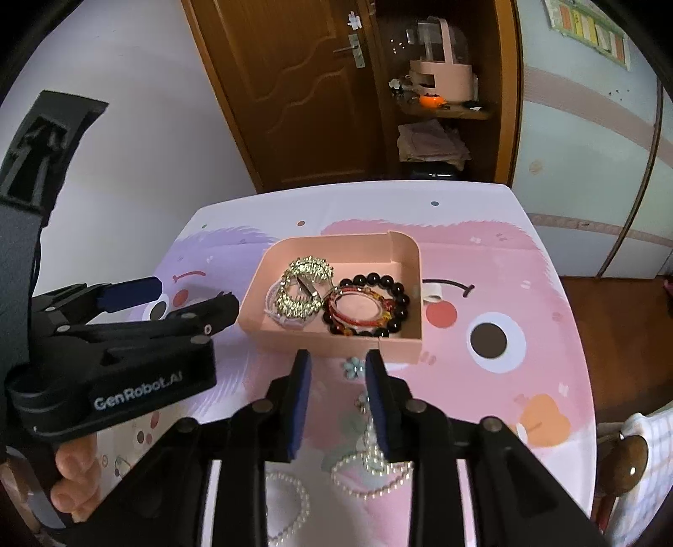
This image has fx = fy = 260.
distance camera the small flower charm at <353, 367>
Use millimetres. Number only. 224
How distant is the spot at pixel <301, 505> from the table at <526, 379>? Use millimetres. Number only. 235
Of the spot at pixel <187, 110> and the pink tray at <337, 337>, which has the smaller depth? pink tray at <337, 337>
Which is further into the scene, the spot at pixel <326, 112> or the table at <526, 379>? spot at pixel <326, 112>
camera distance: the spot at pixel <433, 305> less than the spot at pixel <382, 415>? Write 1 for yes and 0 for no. 0
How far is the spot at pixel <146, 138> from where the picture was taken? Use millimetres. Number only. 703
